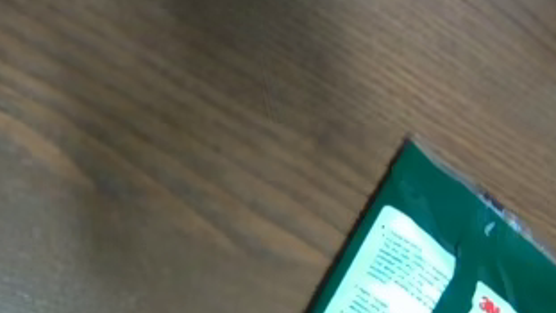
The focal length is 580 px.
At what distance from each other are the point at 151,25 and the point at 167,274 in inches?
4.77

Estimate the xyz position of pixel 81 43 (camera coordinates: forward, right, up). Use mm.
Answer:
(276, -92, 52)

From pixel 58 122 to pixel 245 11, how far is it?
112 mm

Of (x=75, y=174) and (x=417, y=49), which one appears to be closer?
(x=75, y=174)

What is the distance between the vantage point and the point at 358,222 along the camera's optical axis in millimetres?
311

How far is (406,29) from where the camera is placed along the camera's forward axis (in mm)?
346

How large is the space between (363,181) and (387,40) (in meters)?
0.08

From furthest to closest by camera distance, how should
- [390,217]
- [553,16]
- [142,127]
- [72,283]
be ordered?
[553,16], [390,217], [142,127], [72,283]

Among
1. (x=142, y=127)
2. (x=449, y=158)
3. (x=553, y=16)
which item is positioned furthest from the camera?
(x=553, y=16)

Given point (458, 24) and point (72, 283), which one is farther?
point (458, 24)

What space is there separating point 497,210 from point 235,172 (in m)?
0.16

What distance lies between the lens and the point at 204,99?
0.29 meters

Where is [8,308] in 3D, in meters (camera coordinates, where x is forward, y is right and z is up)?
(0.242, -0.117, -0.065)

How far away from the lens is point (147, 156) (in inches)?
10.90

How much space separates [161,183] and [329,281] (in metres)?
0.10

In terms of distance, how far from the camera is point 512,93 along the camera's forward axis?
0.37 meters

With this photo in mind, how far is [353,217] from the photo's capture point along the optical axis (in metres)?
0.31

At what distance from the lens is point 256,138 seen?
0.30 metres

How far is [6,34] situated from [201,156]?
0.338ft

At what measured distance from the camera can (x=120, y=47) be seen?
0.28 metres

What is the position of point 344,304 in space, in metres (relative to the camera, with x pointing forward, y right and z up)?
(0.285, 0.033, -0.074)

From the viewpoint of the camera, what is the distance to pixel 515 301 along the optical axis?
1.061ft
